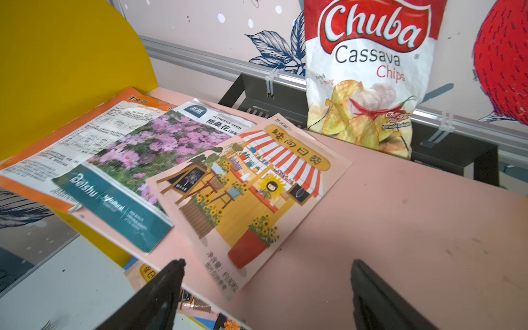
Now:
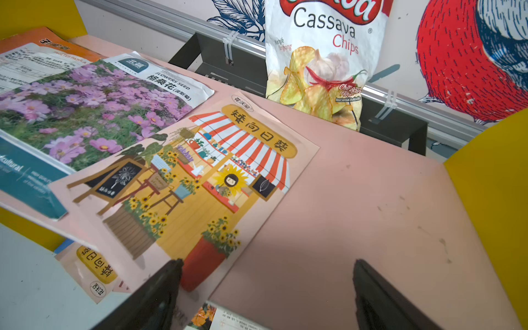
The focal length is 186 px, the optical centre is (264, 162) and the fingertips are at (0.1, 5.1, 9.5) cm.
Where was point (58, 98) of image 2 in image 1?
[144, 147]
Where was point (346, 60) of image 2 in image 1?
[392, 89]
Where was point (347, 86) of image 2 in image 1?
[394, 113]
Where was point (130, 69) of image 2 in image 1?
[193, 115]
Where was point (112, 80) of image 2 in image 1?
[180, 127]
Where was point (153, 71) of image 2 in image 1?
[210, 115]
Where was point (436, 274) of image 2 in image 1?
out of view
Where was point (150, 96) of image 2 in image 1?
[210, 139]
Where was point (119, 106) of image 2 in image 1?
[188, 150]
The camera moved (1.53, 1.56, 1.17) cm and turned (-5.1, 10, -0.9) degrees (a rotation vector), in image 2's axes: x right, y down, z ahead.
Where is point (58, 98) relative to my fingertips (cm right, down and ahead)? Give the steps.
Same point in image 1: (144, 147)
Lens distortion: small
With the camera's turn undone = (144, 147) rotated by (5.1, -10, 0.9) degrees = (90, 124)
Disparity in x = 90 - 58 = 32 px
Pixels from centre = 90 - 264 = -174 px
Depth = (focal length * move right - pixels from centre * move ahead) / disparity = (186 * 1.53 - (-174) * 1.17) / 32 = (284.58 - (-203.58)) / 32 = 488.16 / 32 = 15.3 cm
Right of the camera: about -17.1 cm
Down from the camera: about -4.9 cm
Offset = (right, down, depth) - fingertips = (-17.1, -4.9, 15.3) - (0.1, 5.1, 9.5) = (-17.2, -10.0, 5.8) cm
If I closed now, would that point be between the fingertips? no
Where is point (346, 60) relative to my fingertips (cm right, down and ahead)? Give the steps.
Same point in image 1: (392, 89)
Lens distortion: small, but non-square pixels can throw off triangulation
Depth by eye: about 22.9 cm
Right of the camera: about 10.1 cm
Down from the camera: about -11.8 cm
Offset = (right, down, depth) - fingertips = (10.1, -11.8, 22.9) - (0.1, 5.1, 9.5) = (10.0, -16.9, 13.4) cm
If I closed now, would that point be between the fingertips? no
